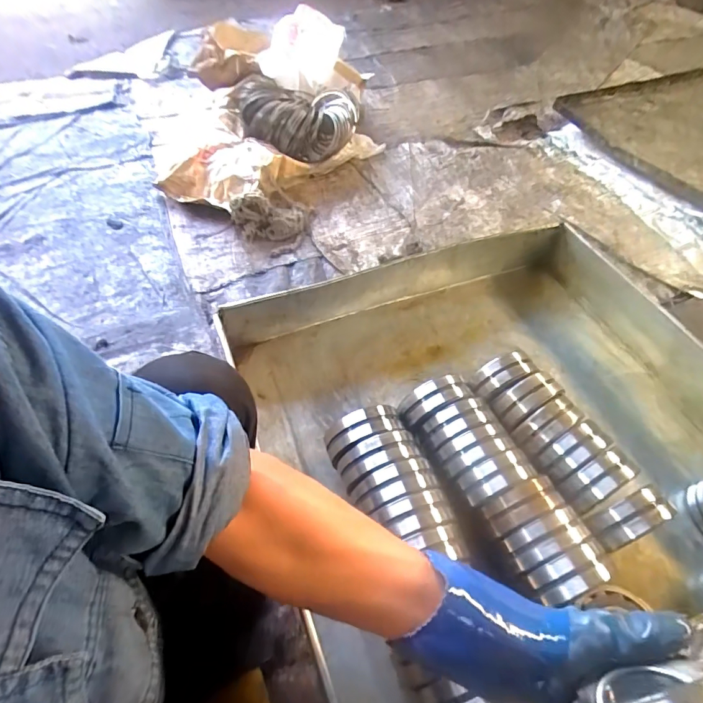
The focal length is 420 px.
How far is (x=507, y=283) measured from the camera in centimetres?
89.6

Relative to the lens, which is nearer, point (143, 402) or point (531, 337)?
point (143, 402)

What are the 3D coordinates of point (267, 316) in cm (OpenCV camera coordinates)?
(-14.8, -6.2, 73.1)

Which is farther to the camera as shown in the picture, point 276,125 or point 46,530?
point 276,125

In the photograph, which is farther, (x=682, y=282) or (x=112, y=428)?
(x=682, y=282)

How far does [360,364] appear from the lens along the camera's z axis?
77.2cm

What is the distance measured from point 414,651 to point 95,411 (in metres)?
0.286

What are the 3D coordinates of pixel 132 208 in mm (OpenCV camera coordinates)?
(-691, -450, 1312)

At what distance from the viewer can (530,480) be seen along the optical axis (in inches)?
20.81

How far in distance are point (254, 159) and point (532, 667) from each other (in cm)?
130.1

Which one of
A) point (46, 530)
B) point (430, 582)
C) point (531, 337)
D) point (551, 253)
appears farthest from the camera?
point (551, 253)

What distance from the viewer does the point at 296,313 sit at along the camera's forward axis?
756 mm

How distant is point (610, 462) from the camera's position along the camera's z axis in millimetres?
545

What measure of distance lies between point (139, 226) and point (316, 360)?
0.835 meters

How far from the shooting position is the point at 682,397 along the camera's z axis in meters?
0.767

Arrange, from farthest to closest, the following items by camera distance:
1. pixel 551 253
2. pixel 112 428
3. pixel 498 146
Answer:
pixel 498 146, pixel 551 253, pixel 112 428

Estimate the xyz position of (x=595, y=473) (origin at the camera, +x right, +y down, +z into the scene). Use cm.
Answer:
(31.9, 16.0, 54.5)

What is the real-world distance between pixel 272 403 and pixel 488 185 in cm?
108.1

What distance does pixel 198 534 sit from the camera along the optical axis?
0.945 ft

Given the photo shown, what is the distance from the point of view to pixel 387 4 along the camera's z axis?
2.253 metres

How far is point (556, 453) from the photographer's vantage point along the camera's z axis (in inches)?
22.58

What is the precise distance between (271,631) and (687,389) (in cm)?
80.1

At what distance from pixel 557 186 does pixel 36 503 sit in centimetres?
155.4
